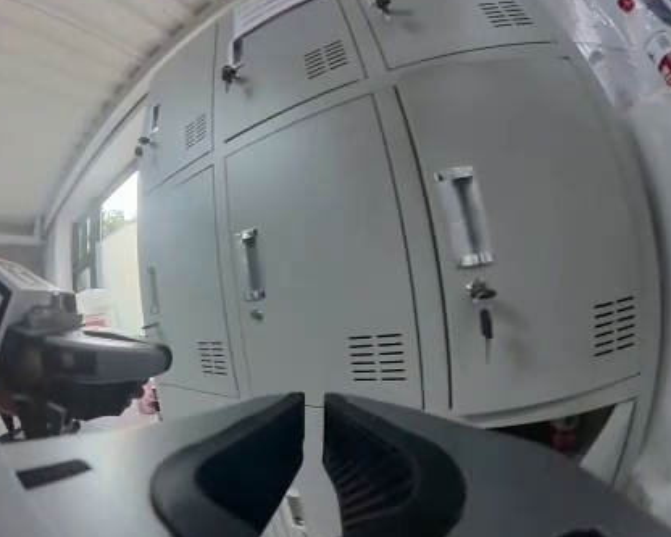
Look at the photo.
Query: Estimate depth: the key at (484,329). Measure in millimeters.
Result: 203 mm
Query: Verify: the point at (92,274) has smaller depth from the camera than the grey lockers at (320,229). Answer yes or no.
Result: No
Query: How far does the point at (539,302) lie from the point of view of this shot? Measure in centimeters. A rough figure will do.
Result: 22 cm
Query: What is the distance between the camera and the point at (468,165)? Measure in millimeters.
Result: 250 mm
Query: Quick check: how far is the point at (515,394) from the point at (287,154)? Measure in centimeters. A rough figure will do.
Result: 43 cm
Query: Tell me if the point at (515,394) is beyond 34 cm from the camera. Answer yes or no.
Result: No
